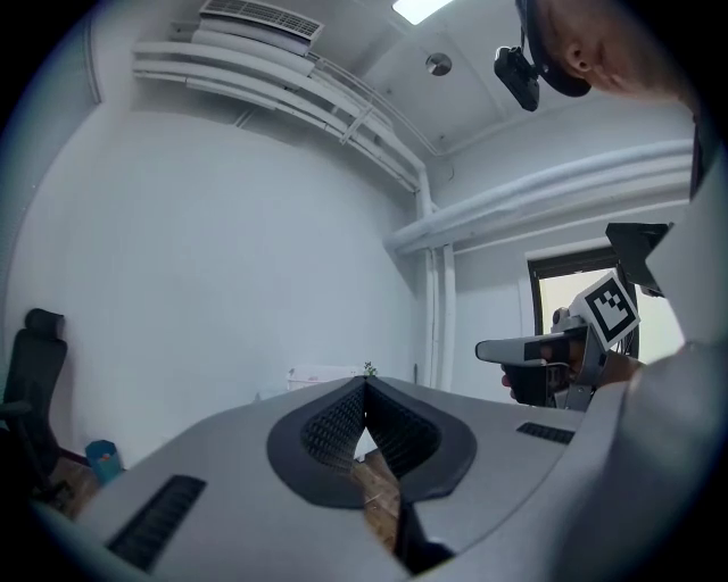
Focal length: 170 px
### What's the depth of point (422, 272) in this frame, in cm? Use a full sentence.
From the viewpoint of this photo, point (422, 272) is 187 centimetres away.

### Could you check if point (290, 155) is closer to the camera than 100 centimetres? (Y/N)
N

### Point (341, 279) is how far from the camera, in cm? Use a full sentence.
Seen from the camera, point (341, 279) lies at a depth of 135 centimetres.

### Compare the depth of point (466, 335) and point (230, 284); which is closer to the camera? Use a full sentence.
For point (466, 335) versus point (230, 284), closer to the camera is point (230, 284).

